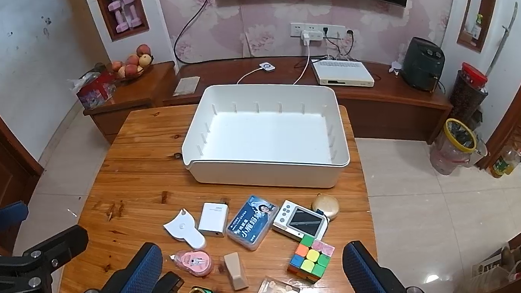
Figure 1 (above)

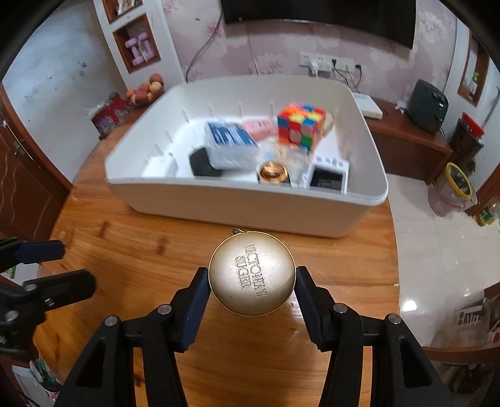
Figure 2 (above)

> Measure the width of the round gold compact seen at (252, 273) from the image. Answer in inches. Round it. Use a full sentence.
To grasp the round gold compact seen at (252, 273), the gripper must open about 2 inches.
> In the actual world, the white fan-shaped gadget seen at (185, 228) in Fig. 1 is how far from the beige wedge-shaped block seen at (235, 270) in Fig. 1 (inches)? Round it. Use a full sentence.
The direct distance between the white fan-shaped gadget seen at (185, 228) in Fig. 1 and the beige wedge-shaped block seen at (235, 270) in Fig. 1 works out to 5 inches.
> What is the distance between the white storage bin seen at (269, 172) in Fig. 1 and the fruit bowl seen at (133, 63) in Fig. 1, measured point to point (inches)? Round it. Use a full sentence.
The straight-line distance between the white storage bin seen at (269, 172) in Fig. 1 and the fruit bowl seen at (133, 63) in Fig. 1 is 44 inches.
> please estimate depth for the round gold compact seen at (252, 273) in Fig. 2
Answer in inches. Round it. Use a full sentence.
The camera is separated from the round gold compact seen at (252, 273) in Fig. 2 by 4 inches.
